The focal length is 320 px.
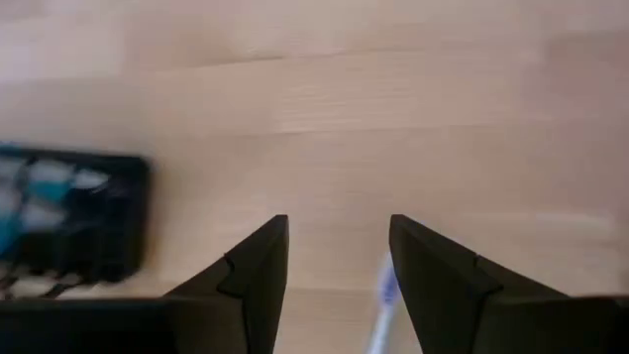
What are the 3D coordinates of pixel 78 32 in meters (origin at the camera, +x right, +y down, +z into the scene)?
(-0.168, -0.103, 0.225)

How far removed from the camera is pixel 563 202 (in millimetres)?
169

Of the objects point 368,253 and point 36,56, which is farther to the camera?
point 36,56

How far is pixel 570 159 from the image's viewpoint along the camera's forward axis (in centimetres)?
16.9

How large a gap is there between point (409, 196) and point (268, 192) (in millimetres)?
83

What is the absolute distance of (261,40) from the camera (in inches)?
7.90

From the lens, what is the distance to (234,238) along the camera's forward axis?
201 mm

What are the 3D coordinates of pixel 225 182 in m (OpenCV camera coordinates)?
(-0.056, 0.004, 0.202)

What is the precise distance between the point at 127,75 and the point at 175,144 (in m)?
0.061

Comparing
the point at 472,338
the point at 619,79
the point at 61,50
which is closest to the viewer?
the point at 472,338

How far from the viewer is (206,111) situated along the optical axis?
0.206m

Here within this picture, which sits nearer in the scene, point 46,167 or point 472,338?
point 472,338

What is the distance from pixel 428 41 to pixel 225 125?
0.432 ft

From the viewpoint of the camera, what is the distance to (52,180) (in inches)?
7.52

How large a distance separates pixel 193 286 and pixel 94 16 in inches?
9.79

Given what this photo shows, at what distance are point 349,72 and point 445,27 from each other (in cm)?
5.9

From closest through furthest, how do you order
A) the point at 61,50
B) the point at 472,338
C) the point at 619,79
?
1. the point at 472,338
2. the point at 619,79
3. the point at 61,50

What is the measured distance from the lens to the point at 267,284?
0.074 m

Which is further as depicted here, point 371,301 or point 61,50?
point 61,50

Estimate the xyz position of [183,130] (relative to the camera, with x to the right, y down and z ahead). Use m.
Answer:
(-0.085, -0.030, 0.209)

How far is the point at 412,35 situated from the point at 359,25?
0.032 metres

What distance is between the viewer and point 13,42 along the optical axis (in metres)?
0.234

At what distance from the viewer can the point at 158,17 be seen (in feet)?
0.701
